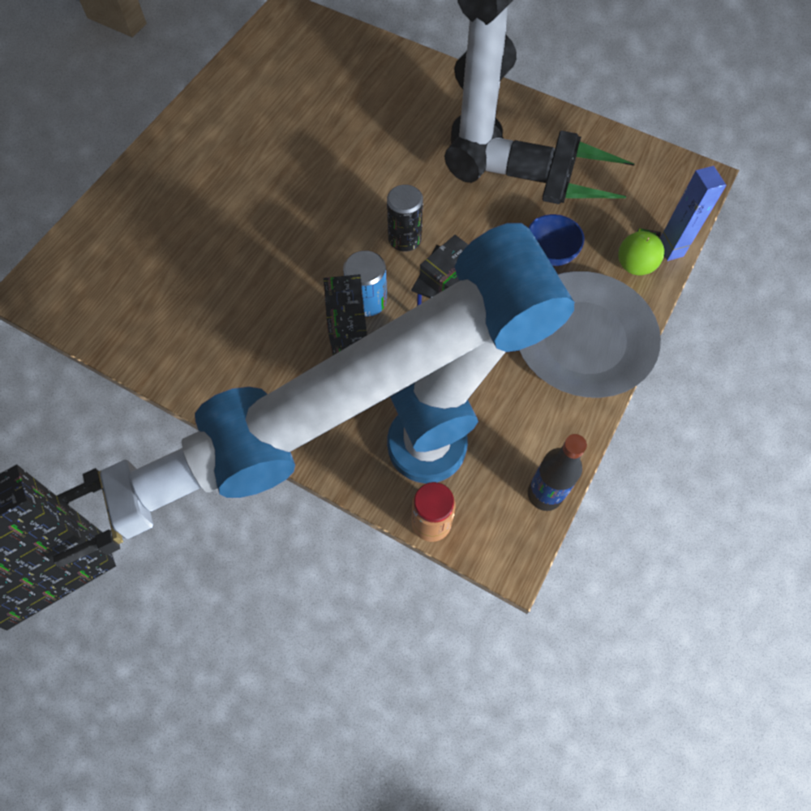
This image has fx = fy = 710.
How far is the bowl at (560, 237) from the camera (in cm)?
139.2
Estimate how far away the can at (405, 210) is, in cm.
135.5
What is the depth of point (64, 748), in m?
1.639
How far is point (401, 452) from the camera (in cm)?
117.2
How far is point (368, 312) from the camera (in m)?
1.303
